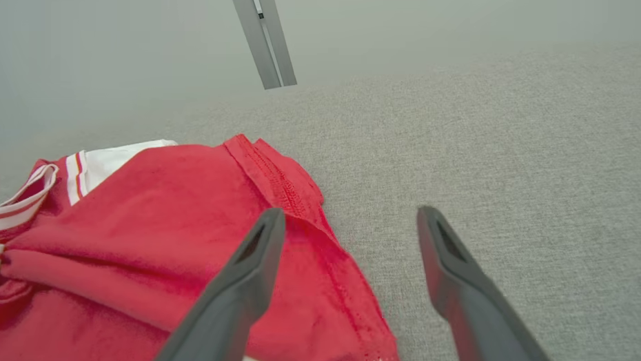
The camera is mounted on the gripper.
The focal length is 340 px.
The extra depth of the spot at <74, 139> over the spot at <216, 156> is 8.2 inches.
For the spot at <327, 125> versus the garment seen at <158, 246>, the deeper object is the spot at <327, 125>.
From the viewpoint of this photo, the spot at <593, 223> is 7.1 inches away.
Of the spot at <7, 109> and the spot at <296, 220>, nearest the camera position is the spot at <296, 220>.
